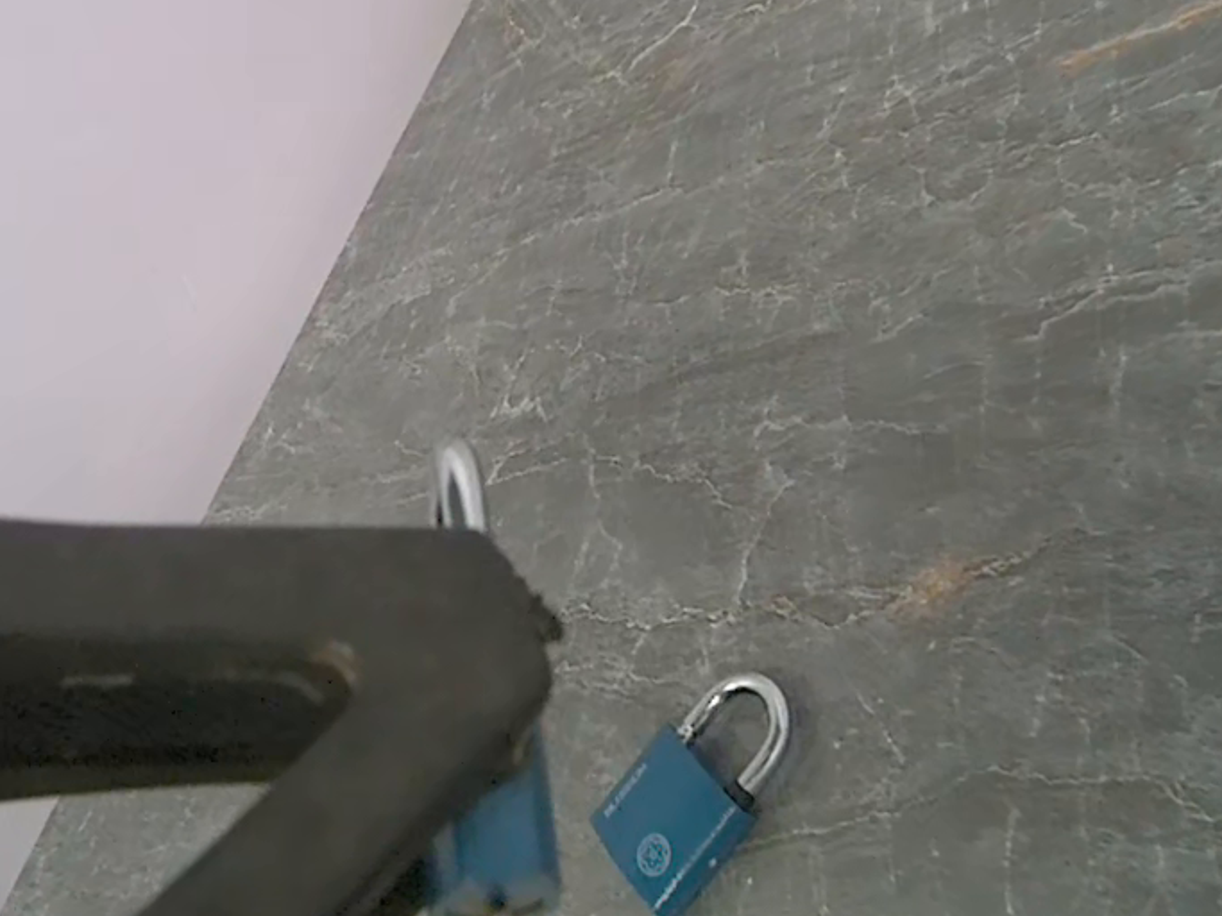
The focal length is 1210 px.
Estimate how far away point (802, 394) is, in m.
0.383
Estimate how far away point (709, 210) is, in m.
0.464
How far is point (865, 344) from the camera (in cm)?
37.6
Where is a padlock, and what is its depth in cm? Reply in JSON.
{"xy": [680, 816], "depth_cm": 31.9}
